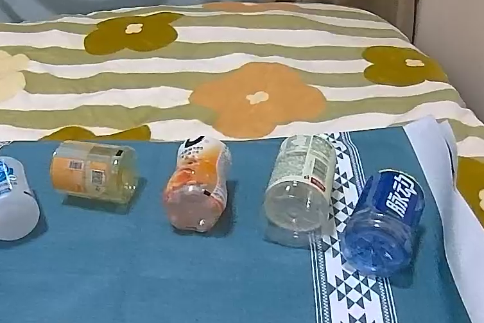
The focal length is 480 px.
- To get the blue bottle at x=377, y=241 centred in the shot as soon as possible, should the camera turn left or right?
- Right.
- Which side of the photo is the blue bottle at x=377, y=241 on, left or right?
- Right.
